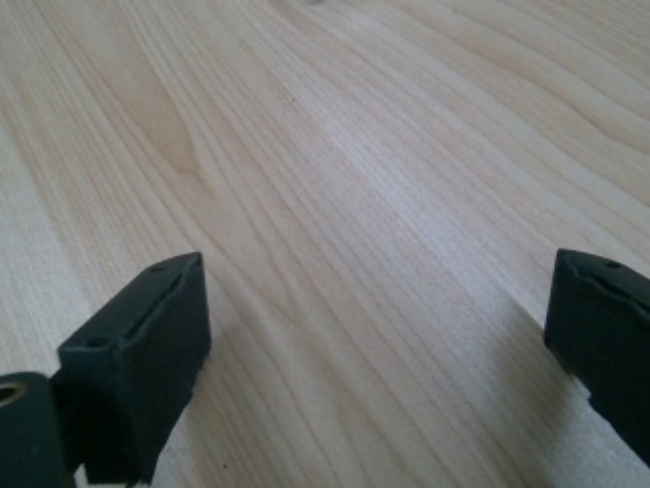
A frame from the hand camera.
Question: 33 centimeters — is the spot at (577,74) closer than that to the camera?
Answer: Yes

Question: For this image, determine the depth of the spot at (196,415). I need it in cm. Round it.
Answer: 9 centimeters

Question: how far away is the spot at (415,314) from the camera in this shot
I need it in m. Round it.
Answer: 0.10 meters

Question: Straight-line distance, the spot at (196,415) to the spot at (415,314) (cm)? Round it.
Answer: 5 centimeters

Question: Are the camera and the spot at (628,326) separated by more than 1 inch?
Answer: Yes

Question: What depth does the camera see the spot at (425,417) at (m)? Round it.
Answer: 0.09 meters

